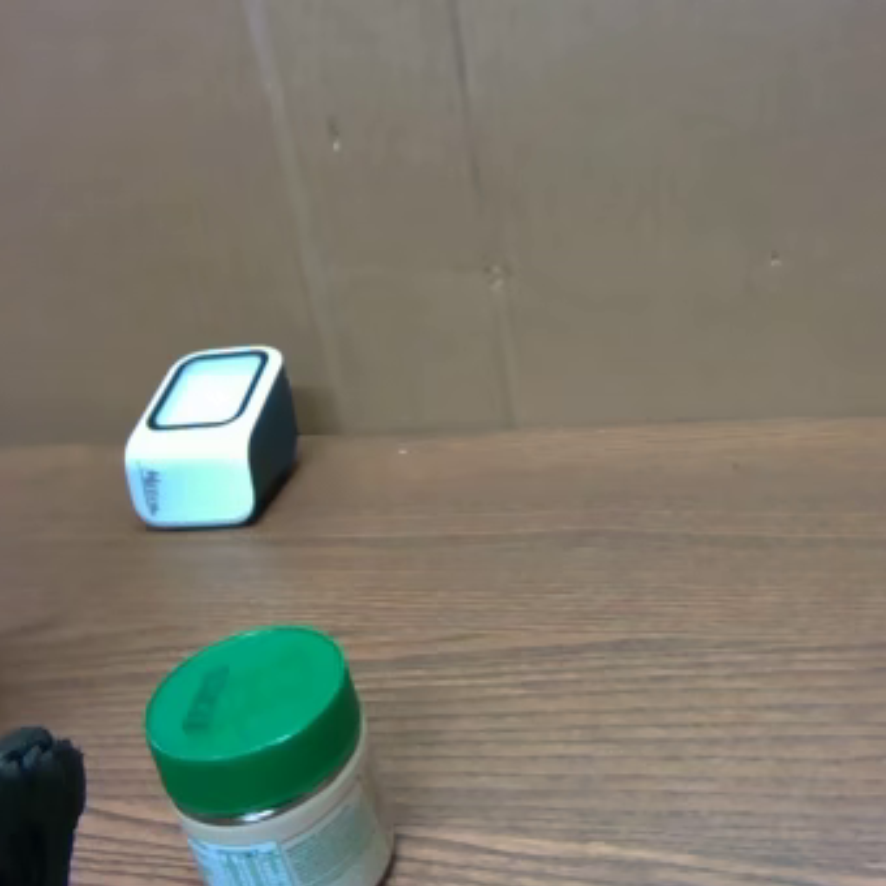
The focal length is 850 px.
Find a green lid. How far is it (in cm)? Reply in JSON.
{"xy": [251, 715], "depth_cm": 26.3}
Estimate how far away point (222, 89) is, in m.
0.597
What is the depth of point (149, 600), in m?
0.499
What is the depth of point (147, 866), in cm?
32.2
